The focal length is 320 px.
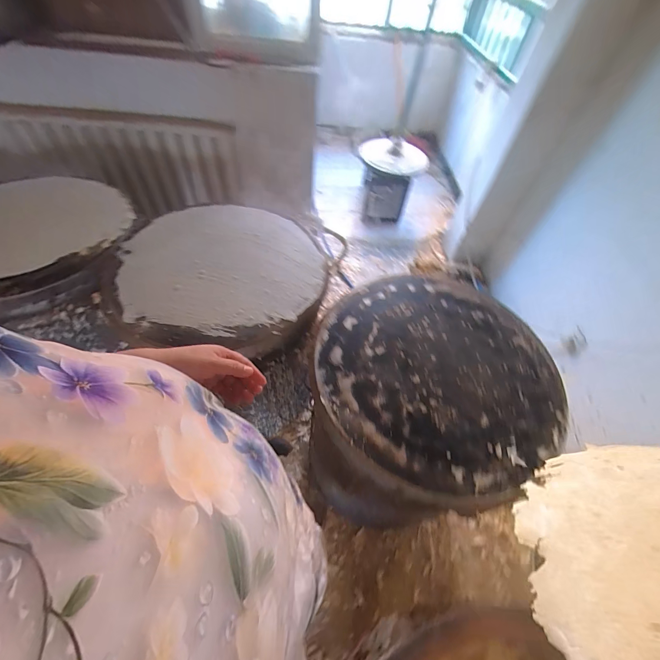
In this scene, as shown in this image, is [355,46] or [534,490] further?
[355,46]

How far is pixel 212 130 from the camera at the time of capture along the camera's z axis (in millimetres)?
1293

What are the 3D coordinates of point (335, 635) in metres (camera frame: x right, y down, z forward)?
(0.018, 0.961, 0.997)

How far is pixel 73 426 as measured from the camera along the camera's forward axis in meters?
0.194

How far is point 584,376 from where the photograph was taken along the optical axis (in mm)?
1233

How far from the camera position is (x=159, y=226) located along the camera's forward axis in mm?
950

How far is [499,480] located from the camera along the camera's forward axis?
23.68 inches

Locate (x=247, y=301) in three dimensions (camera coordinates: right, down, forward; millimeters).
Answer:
(-214, -75, 821)

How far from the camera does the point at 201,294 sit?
0.811 m

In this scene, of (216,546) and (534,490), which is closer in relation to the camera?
(216,546)

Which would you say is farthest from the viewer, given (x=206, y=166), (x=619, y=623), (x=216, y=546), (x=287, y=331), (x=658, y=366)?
(x=206, y=166)

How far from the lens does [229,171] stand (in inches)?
66.76

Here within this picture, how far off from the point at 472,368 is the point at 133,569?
71.3 cm

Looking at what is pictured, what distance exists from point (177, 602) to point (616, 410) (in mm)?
1454

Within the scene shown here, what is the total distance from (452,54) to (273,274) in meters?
1.132

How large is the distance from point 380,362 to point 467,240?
1.469 meters

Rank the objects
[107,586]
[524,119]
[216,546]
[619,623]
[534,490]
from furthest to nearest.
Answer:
[524,119]
[534,490]
[619,623]
[216,546]
[107,586]

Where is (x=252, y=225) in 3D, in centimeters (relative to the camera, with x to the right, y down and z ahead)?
(-24.6, -33.1, 100.3)

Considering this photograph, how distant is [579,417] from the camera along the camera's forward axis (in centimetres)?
121.7

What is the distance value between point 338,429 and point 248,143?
4.441 ft

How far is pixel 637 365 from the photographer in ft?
3.522

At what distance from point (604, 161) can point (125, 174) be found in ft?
7.304

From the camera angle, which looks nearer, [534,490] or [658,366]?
[534,490]
